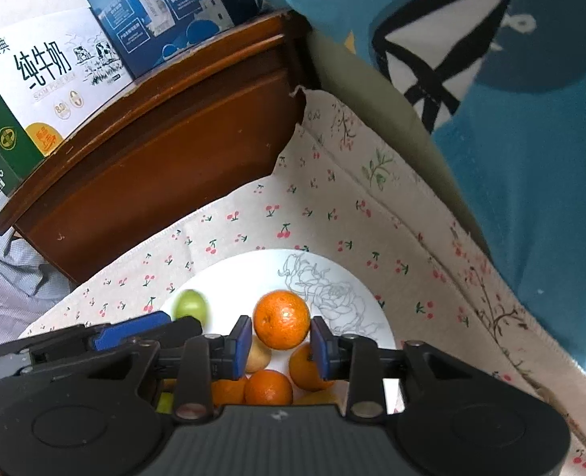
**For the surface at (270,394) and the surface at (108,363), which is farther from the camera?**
From the camera's viewpoint, the farther of the surface at (270,394) and the surface at (108,363) is the surface at (270,394).

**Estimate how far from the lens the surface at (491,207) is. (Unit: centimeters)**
The depth of the surface at (491,207) is 9 cm.

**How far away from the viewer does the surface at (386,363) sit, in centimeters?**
The camera is separated from the surface at (386,363) by 9 cm.

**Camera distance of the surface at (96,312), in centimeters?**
Seen from the camera, the surface at (96,312) lies at a depth of 29 cm.

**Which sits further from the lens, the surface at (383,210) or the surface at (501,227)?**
Of the surface at (501,227) and the surface at (383,210), the one sitting further away is the surface at (383,210).

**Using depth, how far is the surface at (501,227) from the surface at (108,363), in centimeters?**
The surface at (108,363) lies at a distance from the surface at (501,227) of about 14 cm.

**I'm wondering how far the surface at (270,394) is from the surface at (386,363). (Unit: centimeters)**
The straight-line distance between the surface at (386,363) and the surface at (270,394) is 9 cm.

